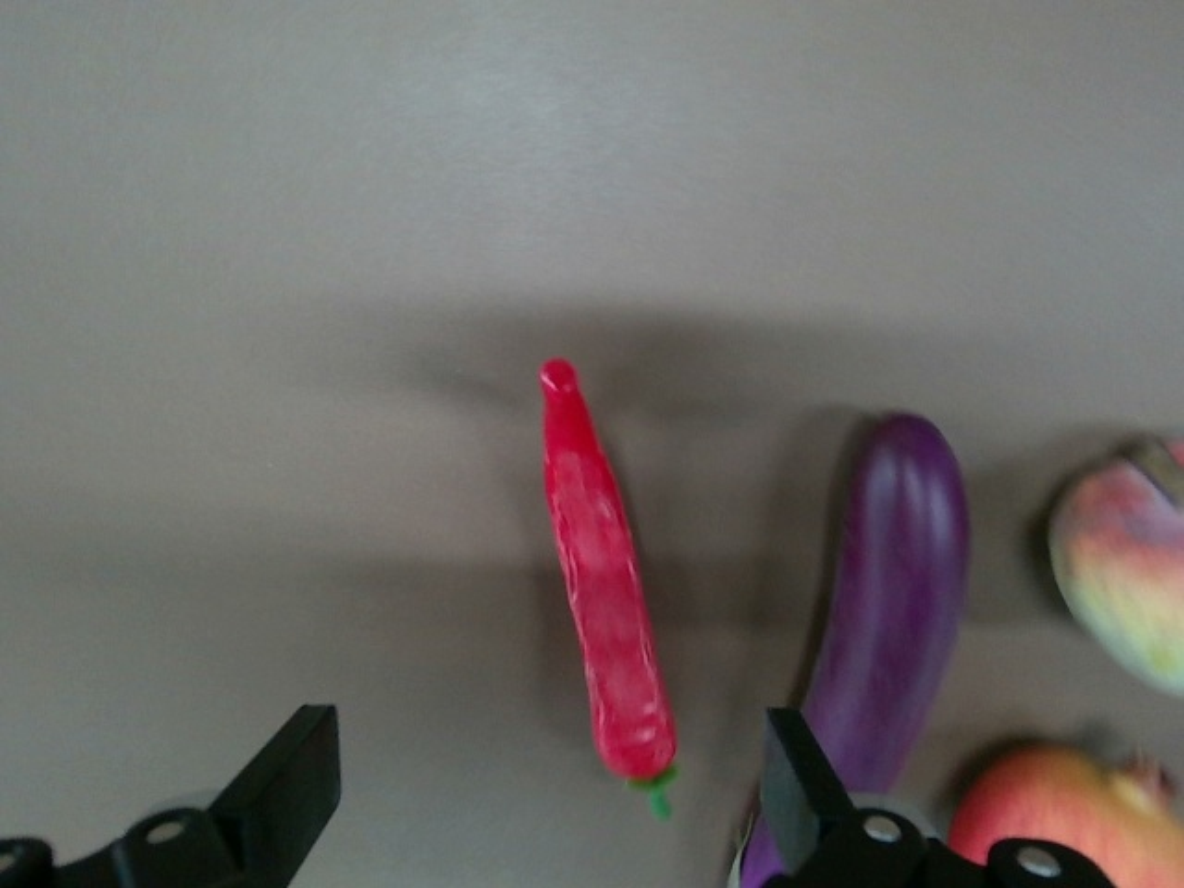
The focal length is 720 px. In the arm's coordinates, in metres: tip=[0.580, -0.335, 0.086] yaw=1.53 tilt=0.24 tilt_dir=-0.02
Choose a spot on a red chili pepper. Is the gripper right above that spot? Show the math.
Red chili pepper: at (626, 694)
Going straight down, the gripper lands at: (564, 567)
Error right in the image ≈ 0.019 m
Error up in the image ≈ -0.046 m
Image right, in the arm's axes = (cos(yaw), sin(yaw)) = (cos(1.53), sin(1.53)) = (0.041, 0.999)
Image up, in the arm's axes = (-sin(yaw), cos(yaw)) = (-0.999, 0.041)
Move = error right · image right + error up · image up = 0.019 · (0.041, 0.999) + (-0.046) · (-0.999, 0.041) = (0.047, 0.017) m
New position = tip + move = (0.580, -0.335) + (0.047, 0.017) = (0.627, -0.318) m
Distance to move = √(0.047² + 0.017²) = 0.050 m
Lined up (within 0.02 m)? 0.050 ≥ 0.02, so no
